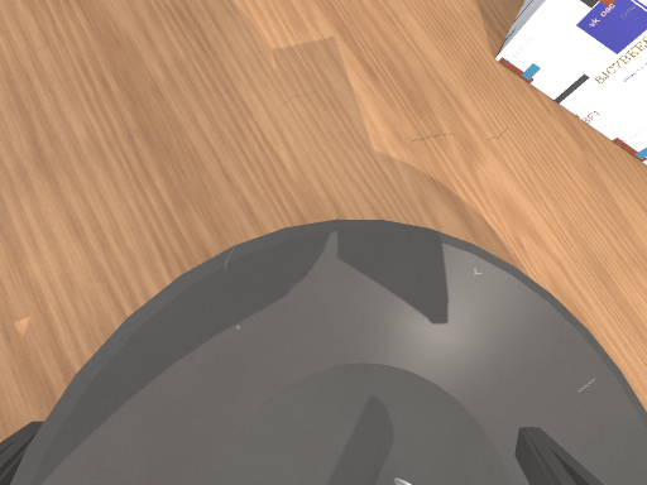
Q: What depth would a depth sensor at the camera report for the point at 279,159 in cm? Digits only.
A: 14.3
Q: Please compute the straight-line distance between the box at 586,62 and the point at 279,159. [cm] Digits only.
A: 13.1
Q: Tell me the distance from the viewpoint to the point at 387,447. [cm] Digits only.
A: 11.5
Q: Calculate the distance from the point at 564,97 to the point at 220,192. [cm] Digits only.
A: 15.4
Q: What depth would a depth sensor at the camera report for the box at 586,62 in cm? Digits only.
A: 17.6
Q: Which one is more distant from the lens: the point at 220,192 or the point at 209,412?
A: point at 220,192
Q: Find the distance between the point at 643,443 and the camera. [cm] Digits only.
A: 11.5
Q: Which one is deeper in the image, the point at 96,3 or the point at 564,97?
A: point at 564,97
